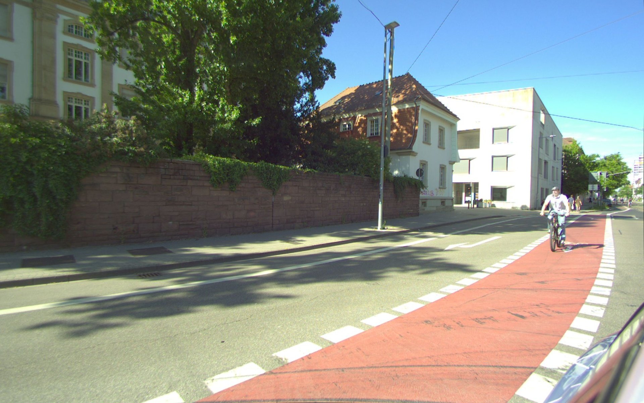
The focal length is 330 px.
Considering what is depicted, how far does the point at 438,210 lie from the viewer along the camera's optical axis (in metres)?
27.1

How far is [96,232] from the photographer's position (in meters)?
8.83

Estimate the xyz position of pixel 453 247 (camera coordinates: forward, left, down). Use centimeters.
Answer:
(1006, -410, 145)

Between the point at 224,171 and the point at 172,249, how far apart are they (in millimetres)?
3235

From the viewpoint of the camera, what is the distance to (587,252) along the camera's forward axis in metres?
9.21

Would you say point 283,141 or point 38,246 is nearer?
point 38,246

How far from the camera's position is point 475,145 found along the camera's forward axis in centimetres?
4884

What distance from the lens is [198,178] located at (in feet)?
34.9

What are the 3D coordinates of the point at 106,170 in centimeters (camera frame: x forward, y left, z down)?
(894, 568, -71)

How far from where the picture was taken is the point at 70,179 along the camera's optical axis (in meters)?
8.22

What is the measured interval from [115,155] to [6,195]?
2.39 m

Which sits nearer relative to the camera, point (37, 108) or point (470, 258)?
point (470, 258)

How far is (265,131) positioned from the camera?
15928 millimetres

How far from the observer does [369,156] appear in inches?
697

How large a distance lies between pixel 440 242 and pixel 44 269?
10.5m

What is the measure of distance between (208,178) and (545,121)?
1876 inches

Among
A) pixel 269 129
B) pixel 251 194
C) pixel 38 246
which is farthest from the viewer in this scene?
pixel 269 129

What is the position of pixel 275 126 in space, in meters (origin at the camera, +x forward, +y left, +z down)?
(15.89, 2.01, -3.27)

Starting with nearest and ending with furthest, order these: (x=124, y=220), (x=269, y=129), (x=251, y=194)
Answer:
1. (x=124, y=220)
2. (x=251, y=194)
3. (x=269, y=129)

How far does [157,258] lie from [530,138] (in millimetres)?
42295

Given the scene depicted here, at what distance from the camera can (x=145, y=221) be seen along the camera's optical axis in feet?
31.6

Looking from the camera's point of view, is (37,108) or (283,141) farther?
(37,108)

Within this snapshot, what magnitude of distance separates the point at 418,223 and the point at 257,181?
919 cm
